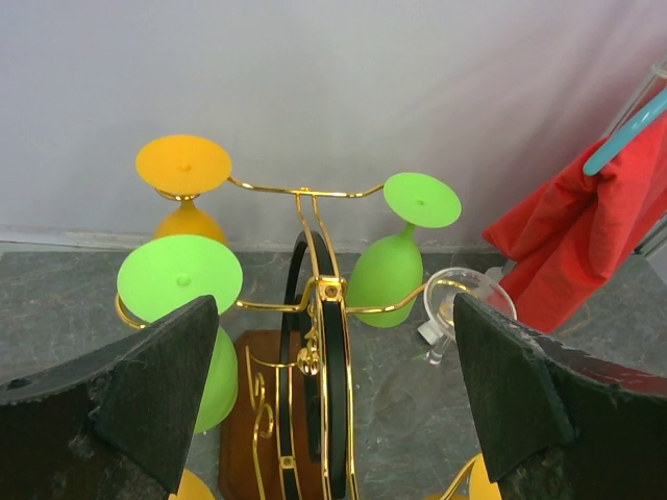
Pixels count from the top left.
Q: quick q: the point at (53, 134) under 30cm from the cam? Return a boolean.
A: false
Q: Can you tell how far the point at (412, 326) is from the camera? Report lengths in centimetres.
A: Approximately 59.9cm.
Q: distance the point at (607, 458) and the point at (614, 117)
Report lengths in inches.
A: Estimated: 24.1in.
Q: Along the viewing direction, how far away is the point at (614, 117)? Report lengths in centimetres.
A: Roughly 53.8cm from the viewpoint.
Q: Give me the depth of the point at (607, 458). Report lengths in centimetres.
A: 6.4cm from the camera.
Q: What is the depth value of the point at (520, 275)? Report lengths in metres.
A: Maybe 0.495m.
